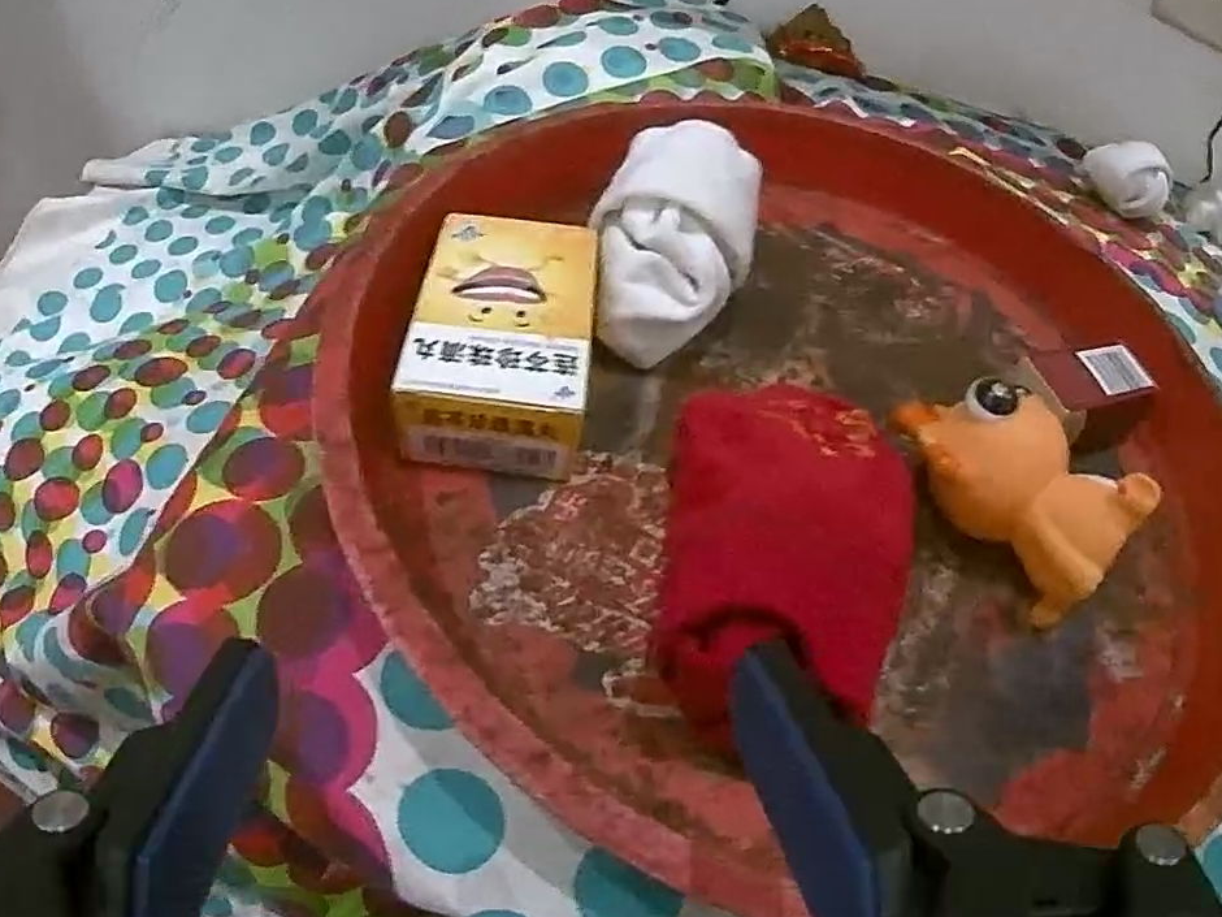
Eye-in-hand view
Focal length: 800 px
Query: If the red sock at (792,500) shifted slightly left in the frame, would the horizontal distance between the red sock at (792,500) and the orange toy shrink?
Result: no
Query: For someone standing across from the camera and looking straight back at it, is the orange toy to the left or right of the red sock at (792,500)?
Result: left
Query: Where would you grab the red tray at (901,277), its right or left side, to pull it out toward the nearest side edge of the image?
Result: right
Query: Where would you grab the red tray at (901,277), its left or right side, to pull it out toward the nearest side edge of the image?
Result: right
